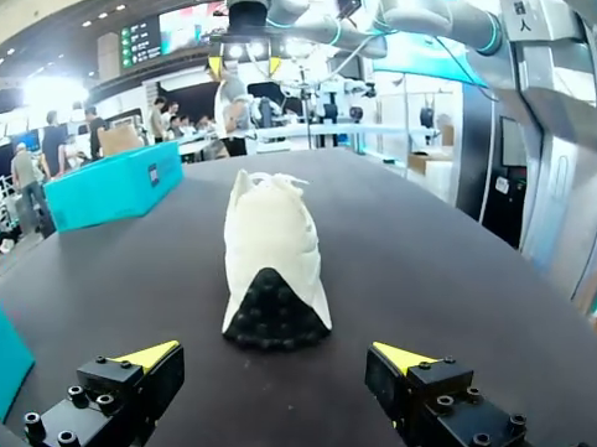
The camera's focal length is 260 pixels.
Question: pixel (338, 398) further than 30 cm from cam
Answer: Nope.

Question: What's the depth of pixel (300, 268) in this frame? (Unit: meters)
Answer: I'd estimate 0.177 m.

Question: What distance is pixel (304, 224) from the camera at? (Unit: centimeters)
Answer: It's about 18.1 cm away.

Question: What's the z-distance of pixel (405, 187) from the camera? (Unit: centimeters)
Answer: Pixel (405, 187) sits about 58.3 cm away.

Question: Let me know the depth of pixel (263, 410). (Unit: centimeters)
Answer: That's 14.1 cm.

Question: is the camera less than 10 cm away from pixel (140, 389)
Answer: Yep.

